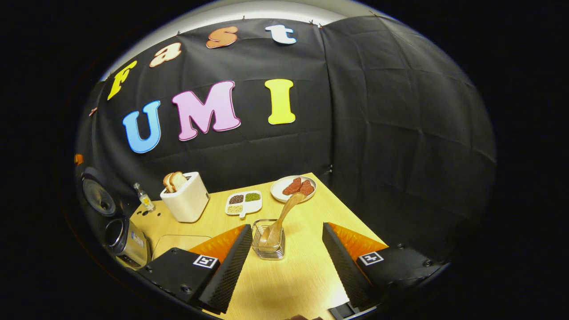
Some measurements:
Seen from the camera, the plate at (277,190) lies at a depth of 63 cm.
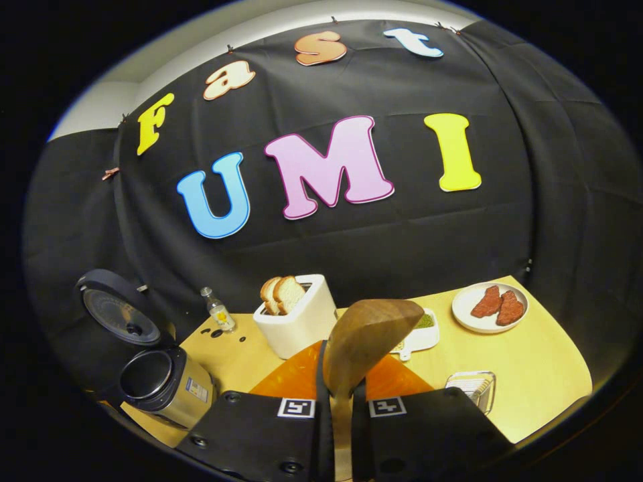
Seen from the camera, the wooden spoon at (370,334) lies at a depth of 7 cm.
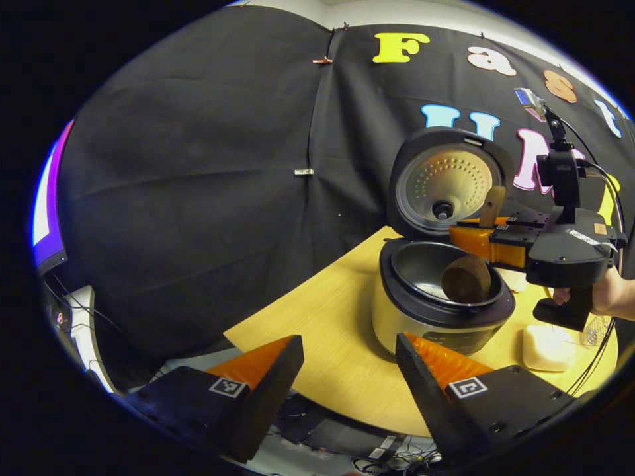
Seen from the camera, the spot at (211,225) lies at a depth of 71 cm.
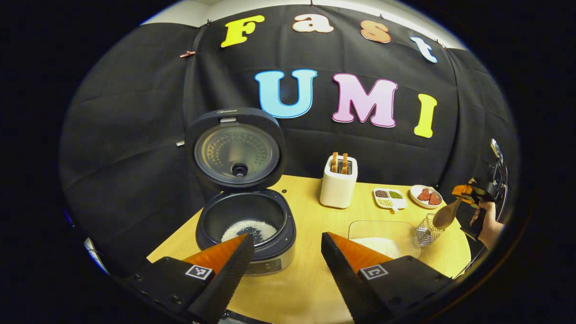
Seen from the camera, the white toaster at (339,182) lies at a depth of 51 cm.
